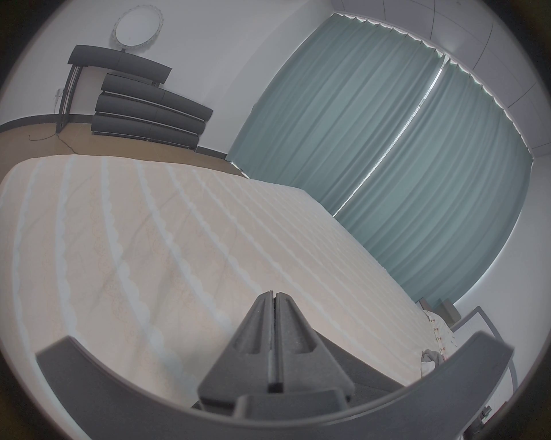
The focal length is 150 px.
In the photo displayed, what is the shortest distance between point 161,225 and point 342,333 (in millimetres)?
384

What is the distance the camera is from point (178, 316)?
126mm

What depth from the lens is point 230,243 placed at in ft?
0.871

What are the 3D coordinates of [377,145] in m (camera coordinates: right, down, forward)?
(0.935, -0.674, 1.099)

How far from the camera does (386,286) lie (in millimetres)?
641

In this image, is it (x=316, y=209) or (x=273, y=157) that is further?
(x=273, y=157)

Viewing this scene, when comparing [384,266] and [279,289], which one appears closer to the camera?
[279,289]

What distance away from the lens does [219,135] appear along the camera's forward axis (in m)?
1.690

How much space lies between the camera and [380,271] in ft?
2.614

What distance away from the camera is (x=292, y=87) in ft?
4.547

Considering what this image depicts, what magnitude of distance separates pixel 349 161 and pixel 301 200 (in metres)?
0.779

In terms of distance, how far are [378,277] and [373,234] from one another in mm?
661

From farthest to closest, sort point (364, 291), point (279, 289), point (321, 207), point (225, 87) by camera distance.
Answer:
point (225, 87) → point (321, 207) → point (364, 291) → point (279, 289)

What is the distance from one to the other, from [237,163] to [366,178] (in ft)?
5.186

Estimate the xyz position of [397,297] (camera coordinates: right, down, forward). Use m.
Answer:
(0.689, 0.442, 0.623)

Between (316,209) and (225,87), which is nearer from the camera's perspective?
(316,209)

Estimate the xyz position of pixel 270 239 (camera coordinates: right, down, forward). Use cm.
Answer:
(-0.9, 4.8, 35.9)

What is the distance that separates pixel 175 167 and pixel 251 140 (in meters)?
1.683

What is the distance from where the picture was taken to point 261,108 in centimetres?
161.7

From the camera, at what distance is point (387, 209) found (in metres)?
1.126

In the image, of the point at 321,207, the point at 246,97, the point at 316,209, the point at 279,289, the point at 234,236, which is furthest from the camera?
the point at 246,97

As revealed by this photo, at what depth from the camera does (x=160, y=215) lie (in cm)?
21.1

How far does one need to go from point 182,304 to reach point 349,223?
4.680ft
